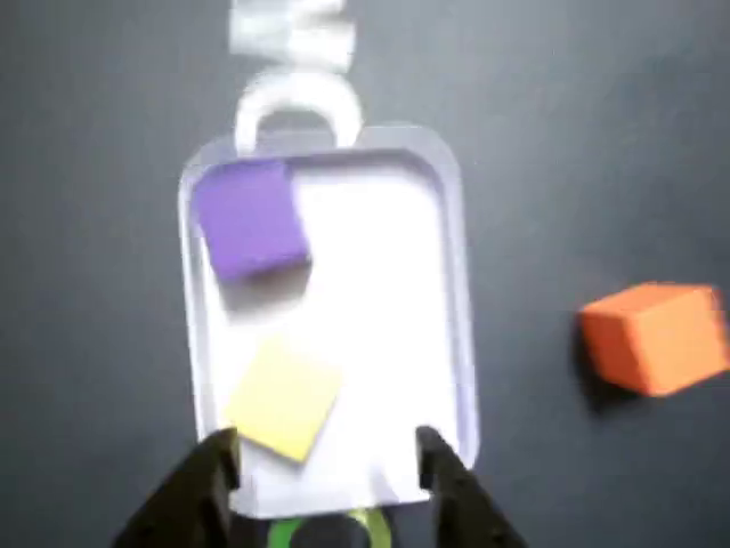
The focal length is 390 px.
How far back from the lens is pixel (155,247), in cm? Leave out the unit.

11.0

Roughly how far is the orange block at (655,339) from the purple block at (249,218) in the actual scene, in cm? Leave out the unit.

10.7

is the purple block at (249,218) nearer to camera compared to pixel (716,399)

yes

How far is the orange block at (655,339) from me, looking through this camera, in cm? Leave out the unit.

10.1

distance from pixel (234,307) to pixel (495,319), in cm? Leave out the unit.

7.7

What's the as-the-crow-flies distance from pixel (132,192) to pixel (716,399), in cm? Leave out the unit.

19.2

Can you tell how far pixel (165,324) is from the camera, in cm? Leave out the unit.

11.2

